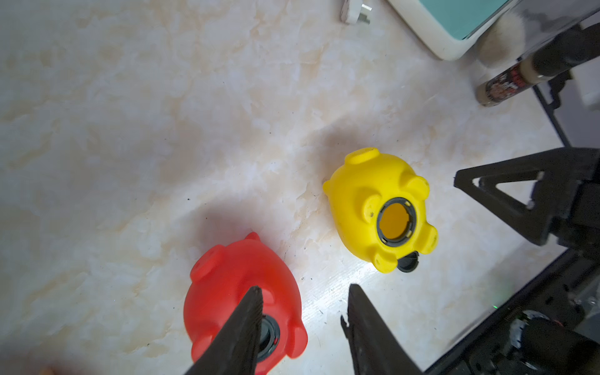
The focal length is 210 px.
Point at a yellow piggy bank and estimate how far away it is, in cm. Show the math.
Position in the image: (376, 192)
Edge pixels: (335, 224), (428, 192)
Span in pixels = sqrt((428 - 335)^2 + (224 - 192)^2) = 98 px
True span ≈ 9.6 cm
Distance from the camera = focal length * true span / span in pixels = 210 * 9.6 / 98 = 20.6 cm
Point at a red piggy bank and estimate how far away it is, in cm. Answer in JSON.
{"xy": [240, 266], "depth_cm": 19.1}
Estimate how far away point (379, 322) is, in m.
0.07
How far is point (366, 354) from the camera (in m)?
0.07
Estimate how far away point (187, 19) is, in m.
0.29
